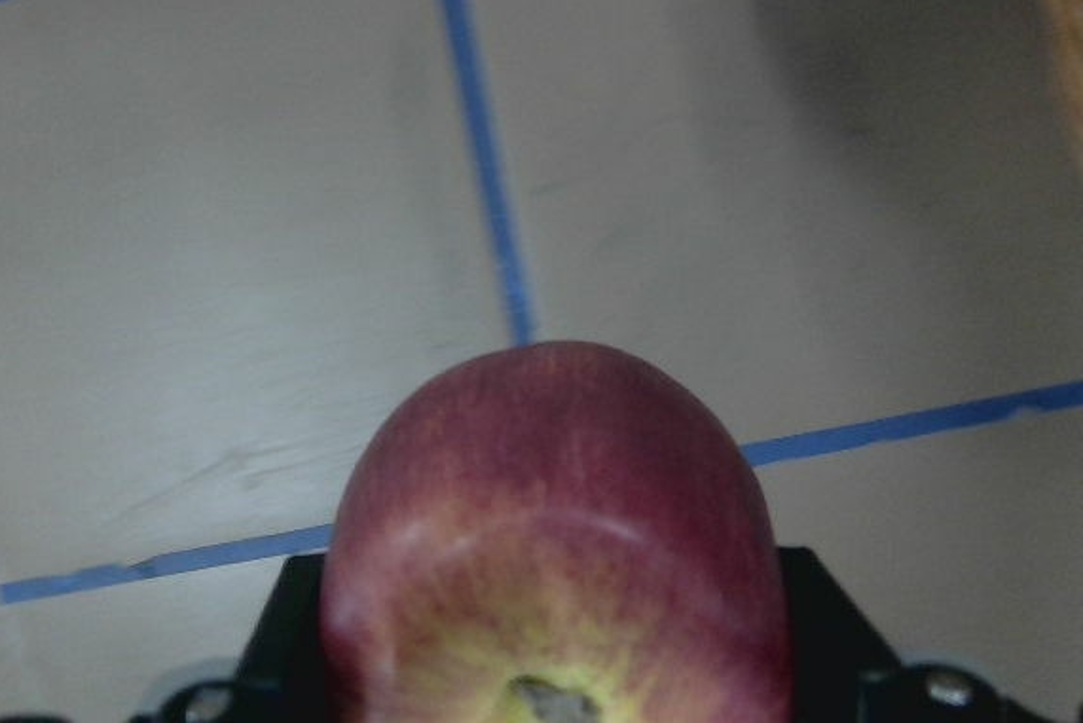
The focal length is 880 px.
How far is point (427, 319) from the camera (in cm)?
33.6
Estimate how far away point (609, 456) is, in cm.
12.7
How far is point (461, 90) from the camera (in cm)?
31.5
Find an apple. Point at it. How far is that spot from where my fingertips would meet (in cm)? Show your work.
Where the fingertips would meet: at (544, 585), depth ≈ 16.0 cm
Apple: at (554, 547), depth ≈ 12.1 cm
Ahead = object depth - fingertip depth = 12.1 - 16.0 = -3.9 cm
Right of the fingertips ≈ -0.2 cm
Down from the fingertips ≈ -1.9 cm
Distance = sqrt(ahead^2 + right^2 + down^2) = sqrt((-3.9)^2 + (-0.2)^2 + (-1.9)^2) = 4.3 cm
